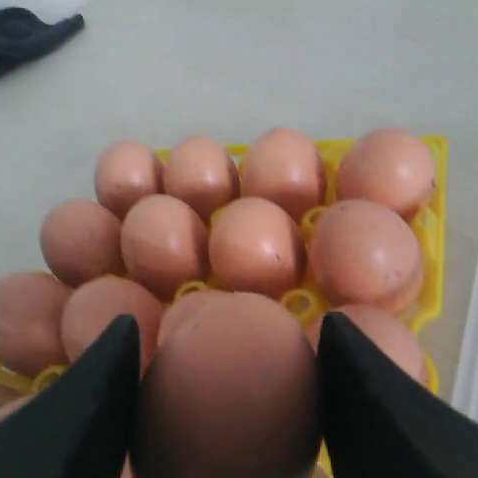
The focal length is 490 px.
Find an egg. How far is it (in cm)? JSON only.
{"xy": [229, 398], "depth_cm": 9.7}
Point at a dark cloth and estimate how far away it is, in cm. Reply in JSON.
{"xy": [0, 40], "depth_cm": 63.8}
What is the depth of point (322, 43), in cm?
45.3
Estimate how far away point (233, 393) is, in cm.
9.7
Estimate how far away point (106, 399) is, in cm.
8.9
